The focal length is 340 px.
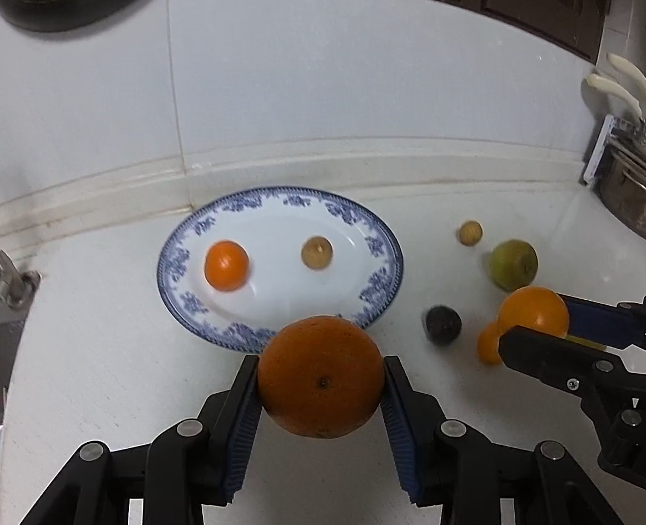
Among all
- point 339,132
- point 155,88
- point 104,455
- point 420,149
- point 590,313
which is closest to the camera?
point 104,455

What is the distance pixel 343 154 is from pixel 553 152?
16.20 inches

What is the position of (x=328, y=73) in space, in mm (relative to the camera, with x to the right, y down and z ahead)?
(6, -202, 324)

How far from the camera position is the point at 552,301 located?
12.3cm

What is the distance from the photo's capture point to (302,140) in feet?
1.218

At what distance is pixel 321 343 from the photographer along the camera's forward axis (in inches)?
3.70

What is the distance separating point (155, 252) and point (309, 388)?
0.911 feet

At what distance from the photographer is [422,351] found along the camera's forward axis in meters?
0.241

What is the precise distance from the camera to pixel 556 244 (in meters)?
0.362

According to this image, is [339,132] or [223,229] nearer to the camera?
[223,229]

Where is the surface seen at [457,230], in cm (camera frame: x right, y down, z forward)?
(15.1, -3.7, 36.2)

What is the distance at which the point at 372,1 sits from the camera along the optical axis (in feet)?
0.908

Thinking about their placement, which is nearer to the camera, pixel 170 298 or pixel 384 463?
pixel 384 463

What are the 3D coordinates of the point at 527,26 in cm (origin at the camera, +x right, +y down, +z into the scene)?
(32.9, -38.5, 37.9)

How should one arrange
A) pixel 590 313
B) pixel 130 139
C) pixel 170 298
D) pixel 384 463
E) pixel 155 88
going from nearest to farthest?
pixel 590 313 < pixel 384 463 < pixel 170 298 < pixel 155 88 < pixel 130 139

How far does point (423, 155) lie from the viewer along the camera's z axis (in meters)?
0.412

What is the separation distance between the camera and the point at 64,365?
0.666 feet

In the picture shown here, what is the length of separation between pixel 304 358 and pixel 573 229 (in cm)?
48.7

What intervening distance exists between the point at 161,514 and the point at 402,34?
0.417 meters

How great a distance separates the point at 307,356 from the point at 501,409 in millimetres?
190

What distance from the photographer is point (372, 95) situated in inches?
13.97

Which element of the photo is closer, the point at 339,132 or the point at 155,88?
the point at 155,88

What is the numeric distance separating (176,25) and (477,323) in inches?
15.09
